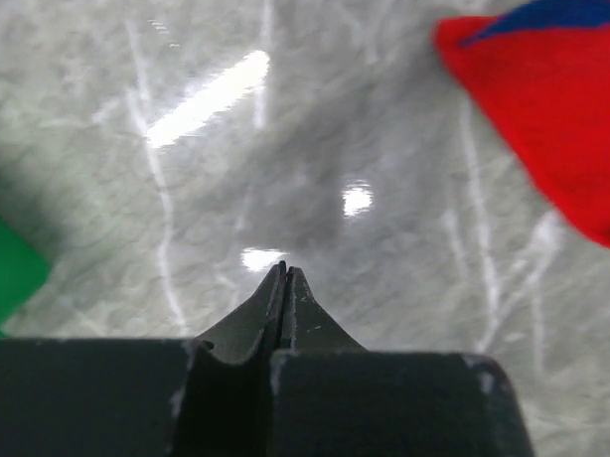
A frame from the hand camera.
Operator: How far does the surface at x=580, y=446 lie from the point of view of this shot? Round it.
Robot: approx. 22 centimeters
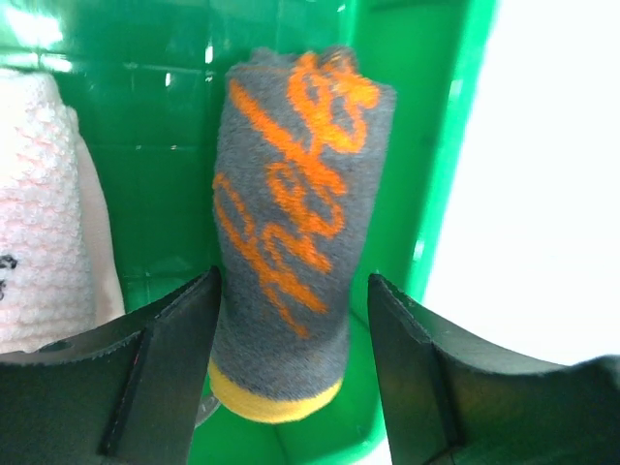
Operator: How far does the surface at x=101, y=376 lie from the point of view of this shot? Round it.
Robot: approx. 7 centimeters
